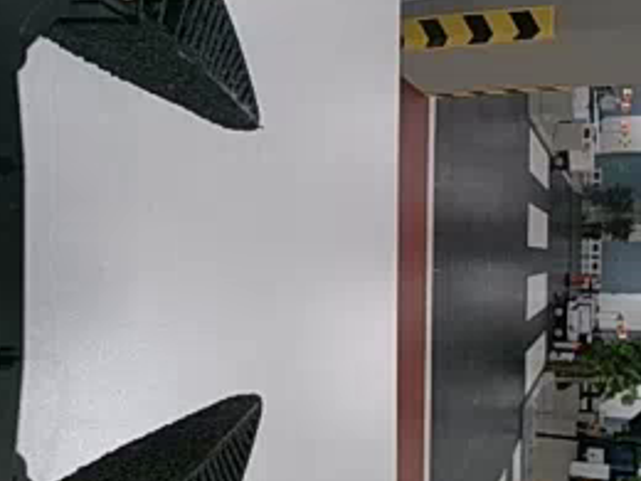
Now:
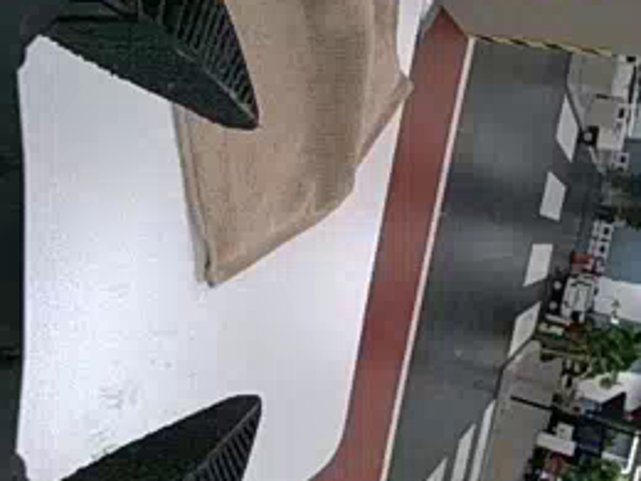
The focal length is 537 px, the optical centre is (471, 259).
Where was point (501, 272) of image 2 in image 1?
[502, 311]
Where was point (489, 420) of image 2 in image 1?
[519, 463]
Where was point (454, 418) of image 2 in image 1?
[484, 468]
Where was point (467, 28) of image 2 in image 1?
[426, 89]
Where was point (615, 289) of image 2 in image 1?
[615, 303]
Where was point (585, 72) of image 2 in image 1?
[544, 102]
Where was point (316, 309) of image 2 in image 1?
[353, 446]
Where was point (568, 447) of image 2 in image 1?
[602, 472]
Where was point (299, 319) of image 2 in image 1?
[339, 463]
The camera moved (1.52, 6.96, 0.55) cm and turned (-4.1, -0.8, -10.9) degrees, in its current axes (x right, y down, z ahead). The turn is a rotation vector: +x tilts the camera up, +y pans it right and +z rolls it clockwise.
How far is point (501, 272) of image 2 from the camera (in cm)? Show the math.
Match in image 1: (502, 311)
Lens distortion: small
With the camera's turn undone = (502, 311) rotated by (4.1, 0.8, 10.9) degrees = (503, 278)
Disparity in y = 278 − 272 = 6 px, too small to triangulate
Depth ≈ 519.7 cm
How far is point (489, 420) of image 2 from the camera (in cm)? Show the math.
Match in image 1: (519, 463)
Lens distortion: small
With the camera's turn undone = (519, 463) rotated by (4.1, 0.8, 10.9) degrees = (490, 426)
Disparity in y = 426 − 420 = 6 px, too small to triangulate
Depth ≈ 616.5 cm
